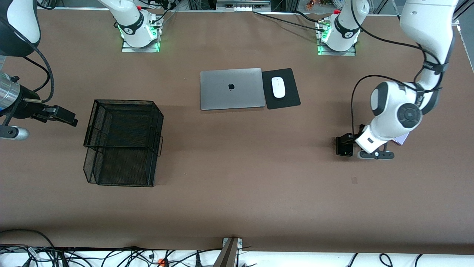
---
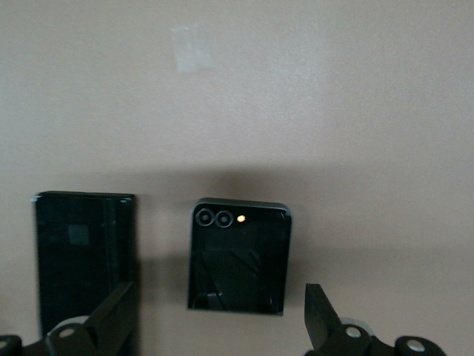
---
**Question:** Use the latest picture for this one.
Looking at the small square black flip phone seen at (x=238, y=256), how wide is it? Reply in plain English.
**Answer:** Width-wise, the small square black flip phone seen at (x=238, y=256) comes in at 69 millimeters.

